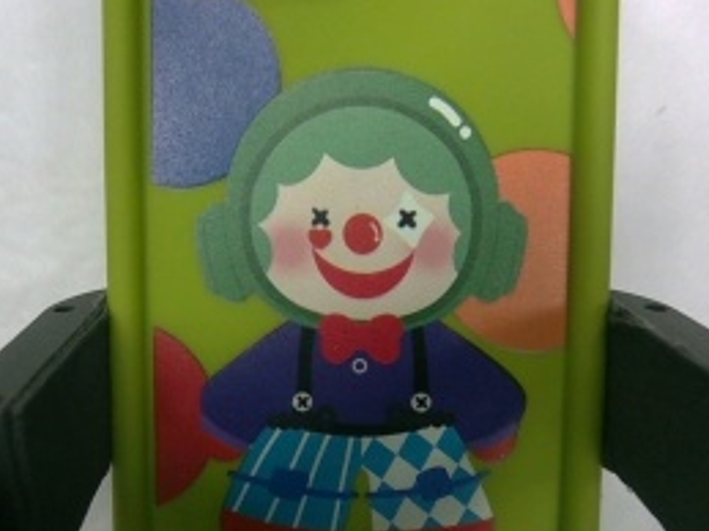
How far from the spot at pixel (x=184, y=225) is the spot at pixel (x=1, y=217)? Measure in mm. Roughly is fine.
Around 52 mm, point to point.
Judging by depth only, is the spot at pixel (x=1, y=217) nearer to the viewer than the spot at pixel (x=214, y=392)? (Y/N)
N
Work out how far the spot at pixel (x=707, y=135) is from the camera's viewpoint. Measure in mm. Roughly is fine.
Somewhere near 125 mm.
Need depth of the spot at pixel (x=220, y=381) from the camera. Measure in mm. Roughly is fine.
The depth is 82 mm.
